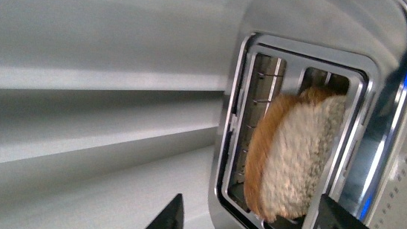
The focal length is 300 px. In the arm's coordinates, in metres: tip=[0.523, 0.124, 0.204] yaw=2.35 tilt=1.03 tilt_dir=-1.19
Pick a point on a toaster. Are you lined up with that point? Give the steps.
Toaster: at (384, 101)
Where the gripper would land, going straight down: (405, 159)
Error right in the image ~ -0.015 m
Error up in the image ~ 0.030 m
Image right, in the arm's axes = (cos(yaw), sin(yaw)) = (cos(2.35), sin(2.35)) = (-0.703, 0.711)
Image up, in the arm's axes = (-sin(yaw), cos(yaw)) = (-0.711, -0.703)
Move = error right * image right + error up * image up = -0.015 * (-0.703, 0.711) + 0.030 * (-0.711, -0.703) = (-0.011, -0.032) m
New position = tip + move = (0.523, 0.124) + (-0.011, -0.032) = (0.512, 0.092) m
Distance to move = sqrt((-0.011)**2 + (-0.032)**2) = 0.034 m
Lined up (within 0.02 m)? 0.034 >= 0.02, so no
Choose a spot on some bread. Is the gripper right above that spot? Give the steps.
Bread: at (294, 155)
Where the gripper would land, going straight down: (405, 159)
Error right in the image ~ -0.062 m
Error up in the image ~ -0.009 m
Image right, in the arm's axes = (cos(yaw), sin(yaw)) = (cos(2.35), sin(2.35)) = (-0.703, 0.711)
Image up, in the arm's axes = (-sin(yaw), cos(yaw)) = (-0.711, -0.703)
Move = error right * image right + error up * image up = -0.062 * (-0.703, 0.711) + (-0.009) * (-0.711, -0.703) = (0.050, -0.038) m
New position = tip + move = (0.523, 0.124) + (0.050, -0.038) = (0.573, 0.086) m
Distance to move = sqrt(0.050**2 + (-0.038)**2) = 0.063 m
Lined up (within 0.02 m)? 0.063 >= 0.02, so no
